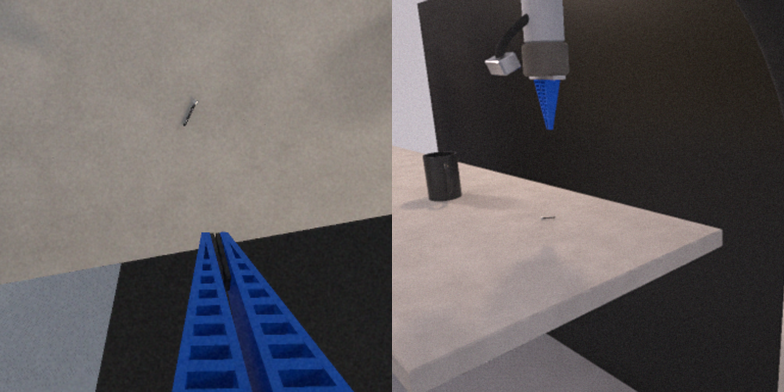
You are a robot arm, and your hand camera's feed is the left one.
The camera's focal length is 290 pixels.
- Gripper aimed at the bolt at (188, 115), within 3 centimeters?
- yes
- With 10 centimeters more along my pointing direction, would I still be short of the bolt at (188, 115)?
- yes
